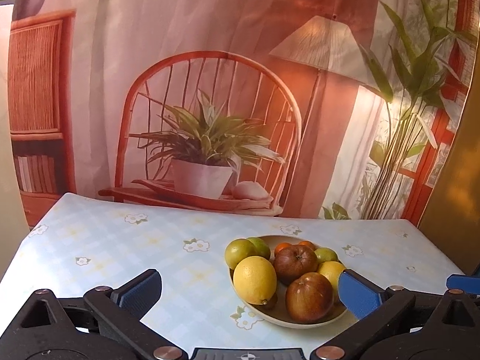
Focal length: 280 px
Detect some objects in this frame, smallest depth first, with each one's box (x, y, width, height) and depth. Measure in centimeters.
- brown round fruit: [285, 272, 49, 51], 31.7 cm
- yellow lemon: [233, 256, 44, 49], 32.2 cm
- round bowl: [229, 235, 118, 94], 34.6 cm
- green lime: [225, 239, 33, 31], 36.8 cm
- yellow lemon: [317, 261, 29, 40], 37.2 cm
- brown round fruit: [274, 245, 44, 40], 37.2 cm
- green lime: [247, 237, 24, 23], 41.0 cm
- green lime: [315, 248, 23, 16], 42.0 cm

